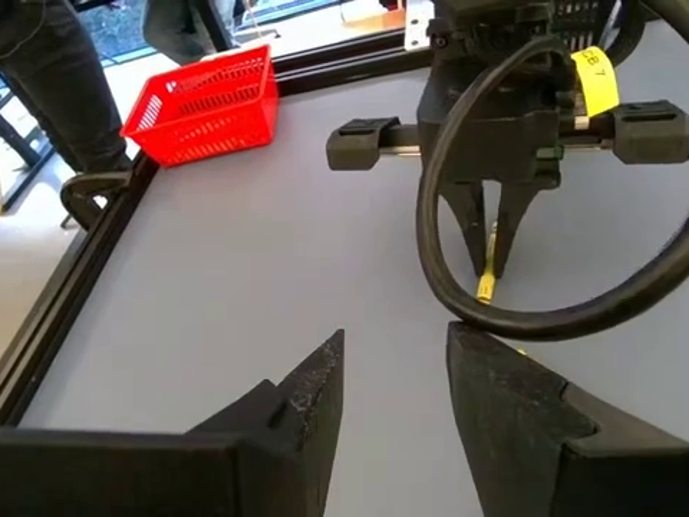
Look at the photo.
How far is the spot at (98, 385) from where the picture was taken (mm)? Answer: Roughly 325 millimeters.
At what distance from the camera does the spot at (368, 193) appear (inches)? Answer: Roughly 15.2 inches from the viewpoint.
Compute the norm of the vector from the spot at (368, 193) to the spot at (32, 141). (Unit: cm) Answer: Around 289.2 centimeters.
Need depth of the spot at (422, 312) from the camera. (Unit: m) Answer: Estimated at 0.296 meters.
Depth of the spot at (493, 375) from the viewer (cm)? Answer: Close to 7.6 centimeters.
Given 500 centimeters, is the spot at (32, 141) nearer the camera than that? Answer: Yes.
